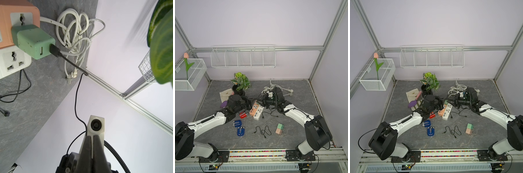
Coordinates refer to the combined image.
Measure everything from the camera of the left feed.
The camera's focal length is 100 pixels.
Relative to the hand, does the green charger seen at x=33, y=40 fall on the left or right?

Left.

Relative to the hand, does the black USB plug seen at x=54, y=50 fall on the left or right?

Left.

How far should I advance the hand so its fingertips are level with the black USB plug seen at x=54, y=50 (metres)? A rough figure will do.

0.10 m.

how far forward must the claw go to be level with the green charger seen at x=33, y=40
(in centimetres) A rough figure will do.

8 cm.

